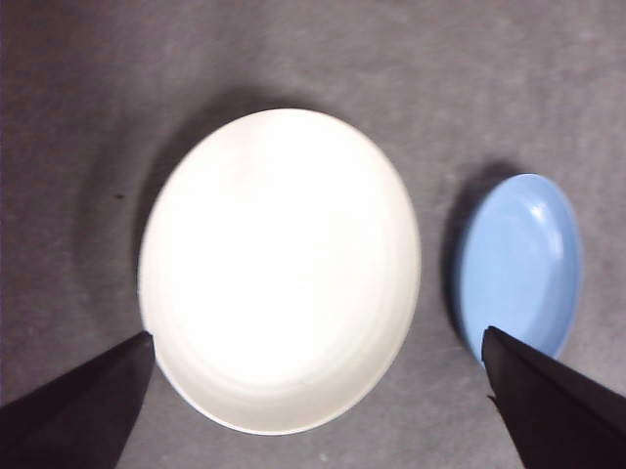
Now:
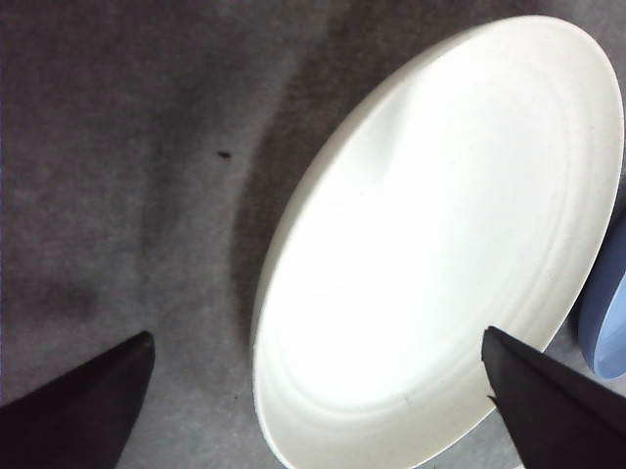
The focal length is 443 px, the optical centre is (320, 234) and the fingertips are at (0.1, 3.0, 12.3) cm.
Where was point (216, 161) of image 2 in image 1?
[115, 200]
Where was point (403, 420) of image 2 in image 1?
[301, 398]
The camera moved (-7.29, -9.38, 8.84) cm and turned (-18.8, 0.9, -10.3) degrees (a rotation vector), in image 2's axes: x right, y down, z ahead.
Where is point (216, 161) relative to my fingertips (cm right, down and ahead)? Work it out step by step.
Match in image 1: (115, 200)
Lens distortion: small
Corrected for the turn = (115, 200) rotated by (18.8, -0.9, 10.3) degrees = (110, 1)
Disparity in y = 1 − 161 = -160 px
Pixels from centre = 1 − 234 = -233 px
Depth = (focal length × move down − pixels from centre × move ahead) ÷ disparity = (443 × (-9.38) − (-233) × 8.84) ÷ (-160) = (-4155.34 − (-2059.72)) ÷ (-160) = -2095.62 ÷ (-160) = 13.1 cm
Right of the camera = (x − centre x) × depth ÷ focal length = (216 − 320) × 13.1 ÷ 443 = -3.1 cm
Down from the camera = (y − centre y) × depth ÷ focal length = (161 − 234) × 13.1 ÷ 443 = -2.2 cm
Offset = (right, down, depth) − fingertips = (-3.1, -2.2, 13.1) − (0.1, 3.0, 12.3) = (-3.2, -5.2, 0.8) cm
Between the fingers? no
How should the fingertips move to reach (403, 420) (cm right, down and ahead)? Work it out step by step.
Match in image 1: (301, 398)
Lens distortion: small
Corrected for the turn = (301, 398) rotated by (18.8, -0.9, 10.3) degrees = (281, 240)
Disparity in y = 240 − 420 = -180 px
Pixels from centre = 240 − 234 = 6 px
Depth = (focal length × move down − pixels from centre × move ahead) ÷ disparity = (443 × (-9.38) − 6 × 8.84) ÷ (-180) = (-4155.34 − 53.04) ÷ (-180) = -4208.38 ÷ (-180) = 23.4 cm
Right of the camera = (x − centre x) × depth ÷ focal length = (403 − 320) × 23.4 ÷ 443 = 4.4 cm
Down from the camera = (y − centre y) × depth ÷ focal length = (420 − 234) × 23.4 ÷ 443 = 9.8 cm
Offset = (right, down, depth) − fingertips = (4.4, 9.8, 23.4) − (0.1, 3.0, 12.3) = (4.3, 6.8, 11.1) cm
Between the fingers? no
